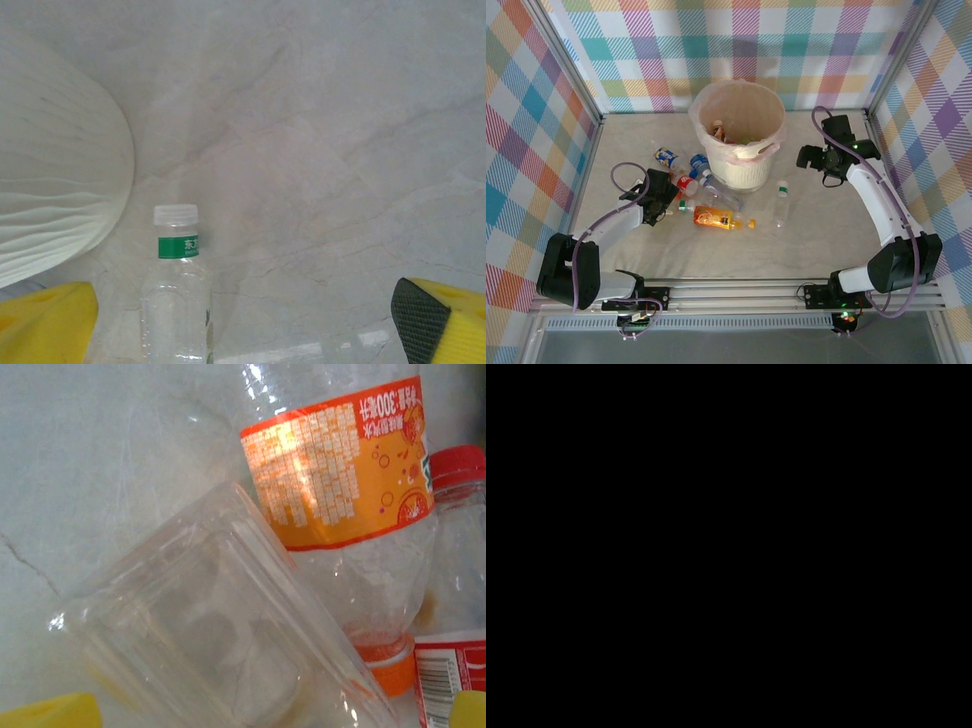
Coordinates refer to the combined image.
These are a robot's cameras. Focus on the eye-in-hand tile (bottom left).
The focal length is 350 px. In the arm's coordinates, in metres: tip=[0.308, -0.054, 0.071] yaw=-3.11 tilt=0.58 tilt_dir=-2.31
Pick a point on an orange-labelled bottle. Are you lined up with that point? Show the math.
Orange-labelled bottle: at (339, 481)
Spot straight below the gripper: (218, 661)
Gap right in the image ≈ 0.021 m
Gap up in the image ≈ 0.062 m
Image right, in the arm's axes = (cos(yaw), sin(yaw)) = (cos(-3.11), sin(-3.11)) = (-1.000, -0.032)
Image up, in the arm's axes = (-sin(yaw), cos(yaw)) = (0.032, -1.000)
Move = gap right × image right + gap up × image up = 0.021 × (-1.000, -0.032) + 0.062 × (0.032, -1.000) = (-0.019, -0.063) m
Target = tip + move = (0.308, -0.054) + (-0.019, -0.063) = (0.289, -0.117) m
Length of the move = √((-0.019)² + (-0.063)²) = 0.066 m
Lined up (within 0.02 m)? 0.066 ≥ 0.02, so no
